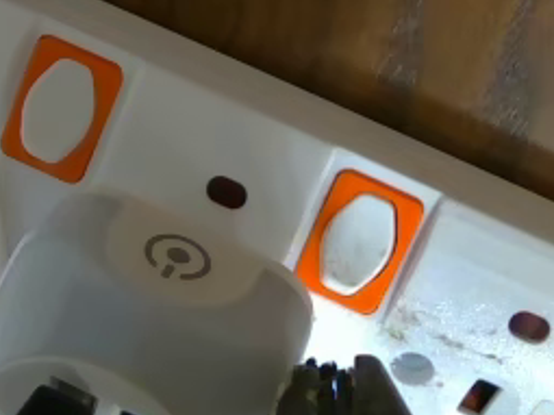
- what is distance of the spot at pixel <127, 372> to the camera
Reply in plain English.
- Approximately 9.2cm.
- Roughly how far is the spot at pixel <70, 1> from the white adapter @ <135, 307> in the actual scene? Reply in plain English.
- Around 6.0cm.
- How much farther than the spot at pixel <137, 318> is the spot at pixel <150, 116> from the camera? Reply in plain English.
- 2.4cm more distance.
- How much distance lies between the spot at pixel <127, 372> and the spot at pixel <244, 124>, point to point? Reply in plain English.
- Roughly 4.3cm in a straight line.
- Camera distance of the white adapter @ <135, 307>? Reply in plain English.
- That's 9.3cm.
